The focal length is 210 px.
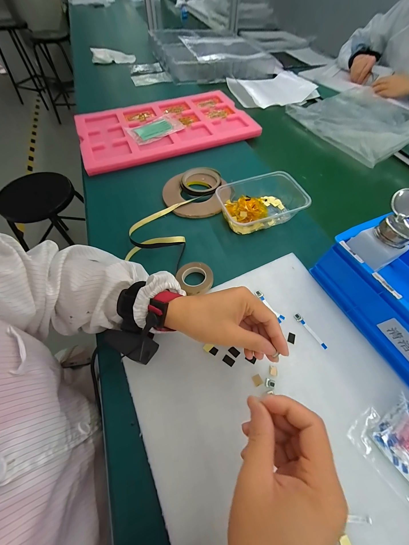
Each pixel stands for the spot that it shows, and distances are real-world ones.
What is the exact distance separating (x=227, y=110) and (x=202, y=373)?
2.412 ft

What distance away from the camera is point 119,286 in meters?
0.269

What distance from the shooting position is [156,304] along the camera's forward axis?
0.240 m

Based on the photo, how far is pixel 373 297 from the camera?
11.14 inches

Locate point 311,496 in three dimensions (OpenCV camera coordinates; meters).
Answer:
(0.071, 0.148, 0.136)

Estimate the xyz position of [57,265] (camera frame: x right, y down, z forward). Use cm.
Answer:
(-20.5, -1.0, 28.9)

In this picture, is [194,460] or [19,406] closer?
[19,406]

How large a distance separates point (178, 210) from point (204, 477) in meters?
0.422

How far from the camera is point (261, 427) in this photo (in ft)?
0.577

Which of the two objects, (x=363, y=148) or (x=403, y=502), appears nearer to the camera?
(x=403, y=502)

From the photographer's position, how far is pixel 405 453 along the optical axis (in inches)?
9.20

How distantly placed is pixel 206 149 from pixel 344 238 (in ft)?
1.478

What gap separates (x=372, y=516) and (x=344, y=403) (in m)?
0.098

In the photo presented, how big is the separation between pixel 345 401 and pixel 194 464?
0.656 feet

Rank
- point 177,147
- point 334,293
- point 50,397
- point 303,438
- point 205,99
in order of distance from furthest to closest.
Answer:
point 205,99 → point 177,147 → point 334,293 → point 50,397 → point 303,438

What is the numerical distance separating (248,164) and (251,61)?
1.984 ft

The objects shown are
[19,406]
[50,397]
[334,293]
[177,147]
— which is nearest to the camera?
[19,406]

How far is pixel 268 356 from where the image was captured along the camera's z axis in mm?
245

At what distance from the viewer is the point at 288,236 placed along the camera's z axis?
0.428m

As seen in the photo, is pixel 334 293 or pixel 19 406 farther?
pixel 334 293

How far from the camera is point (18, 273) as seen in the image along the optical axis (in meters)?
0.243

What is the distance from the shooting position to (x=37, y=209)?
3.007ft

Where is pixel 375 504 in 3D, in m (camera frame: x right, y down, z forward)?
(0.177, 0.241, 0.214)
